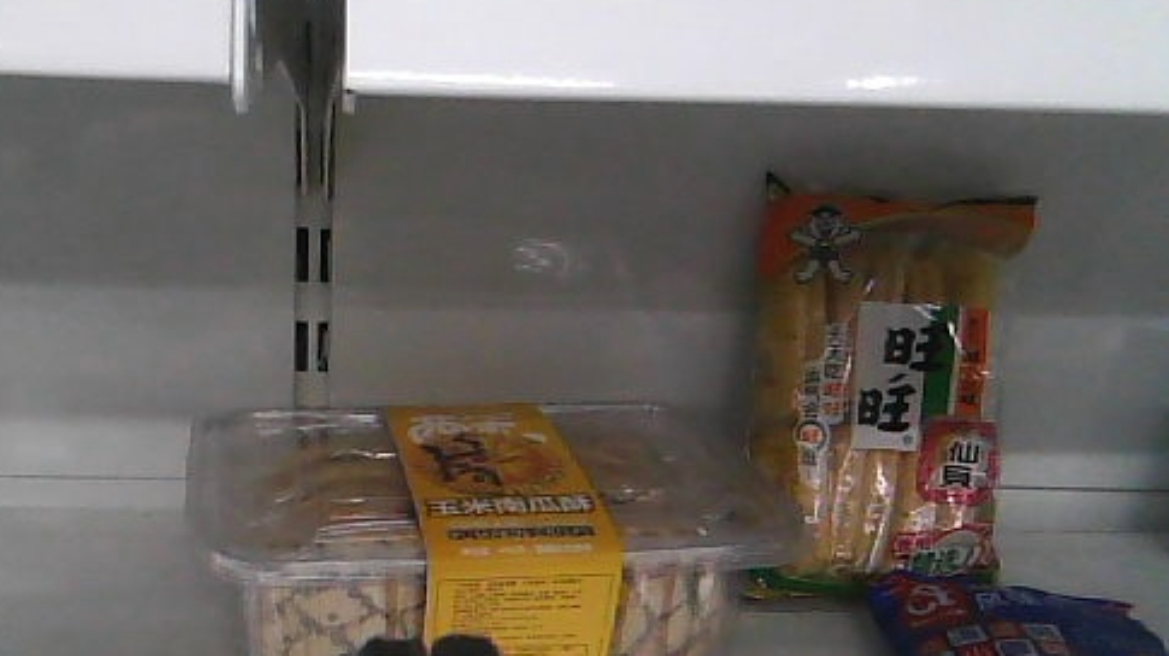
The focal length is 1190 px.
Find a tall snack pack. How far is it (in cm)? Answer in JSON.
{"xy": [878, 290], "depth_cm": 56.1}
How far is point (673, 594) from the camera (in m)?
0.450
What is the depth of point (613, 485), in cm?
47.6
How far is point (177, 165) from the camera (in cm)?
57.4
